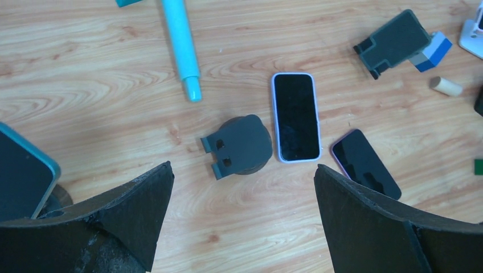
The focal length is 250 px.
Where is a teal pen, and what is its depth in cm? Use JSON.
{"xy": [190, 75], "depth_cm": 36.7}
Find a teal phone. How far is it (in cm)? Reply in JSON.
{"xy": [29, 169], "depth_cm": 21.2}
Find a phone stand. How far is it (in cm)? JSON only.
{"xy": [238, 143], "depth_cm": 35.4}
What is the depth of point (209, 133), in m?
0.394
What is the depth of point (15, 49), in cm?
35.5
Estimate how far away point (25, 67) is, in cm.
35.5
